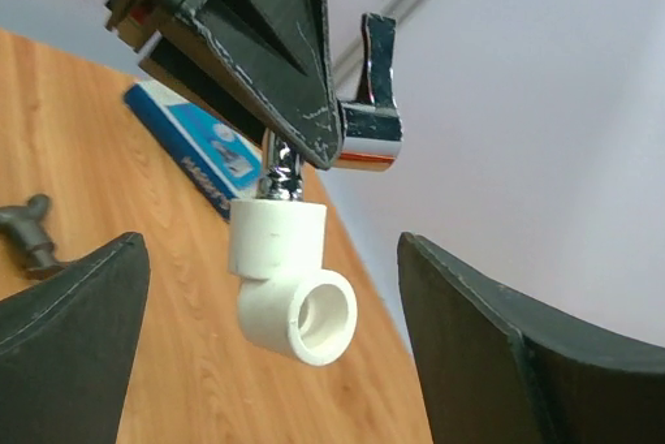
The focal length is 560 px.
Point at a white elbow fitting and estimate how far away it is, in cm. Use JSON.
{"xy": [297, 297], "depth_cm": 19.3}
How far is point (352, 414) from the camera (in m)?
0.559
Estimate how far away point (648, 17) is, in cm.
62.2
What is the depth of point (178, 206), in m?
0.594
